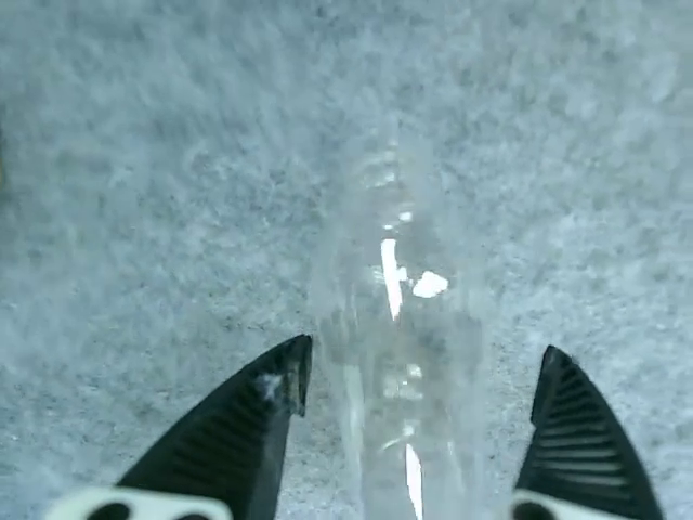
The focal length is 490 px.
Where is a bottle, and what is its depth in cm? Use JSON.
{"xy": [395, 284], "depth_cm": 14.2}
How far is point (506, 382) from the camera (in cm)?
15.5
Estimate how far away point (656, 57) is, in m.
0.108
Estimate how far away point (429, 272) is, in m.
0.139
